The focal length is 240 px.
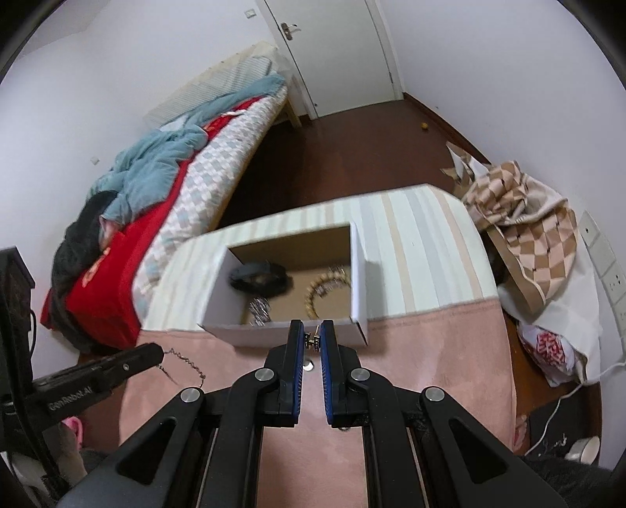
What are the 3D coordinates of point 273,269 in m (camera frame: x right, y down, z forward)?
(-0.047, 0.005, 0.299)

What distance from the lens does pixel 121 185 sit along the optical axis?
807 millimetres

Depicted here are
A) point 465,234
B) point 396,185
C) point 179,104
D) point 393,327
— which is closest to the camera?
point 393,327

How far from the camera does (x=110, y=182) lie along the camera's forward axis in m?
0.796

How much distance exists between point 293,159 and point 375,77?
1.157m

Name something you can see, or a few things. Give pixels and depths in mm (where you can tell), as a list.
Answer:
- beaded bracelet (312,291)
- open white cardboard box (282,334)
- bed (176,188): 644 mm
- checkered cloth (524,219)

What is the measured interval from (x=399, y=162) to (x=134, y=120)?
2606 mm

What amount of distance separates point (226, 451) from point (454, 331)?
24.1cm

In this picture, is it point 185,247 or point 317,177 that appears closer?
point 185,247

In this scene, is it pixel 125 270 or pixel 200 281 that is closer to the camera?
pixel 200 281

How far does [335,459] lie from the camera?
17.5 centimetres

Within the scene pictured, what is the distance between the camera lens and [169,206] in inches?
23.25

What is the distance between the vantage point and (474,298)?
0.727 ft

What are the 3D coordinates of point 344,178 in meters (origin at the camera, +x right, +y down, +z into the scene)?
(0.171, -0.451, 1.188)

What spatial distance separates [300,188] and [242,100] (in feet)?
2.785

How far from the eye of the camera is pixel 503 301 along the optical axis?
525 mm

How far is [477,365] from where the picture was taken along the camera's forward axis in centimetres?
18.1

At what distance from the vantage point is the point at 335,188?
115.6 centimetres
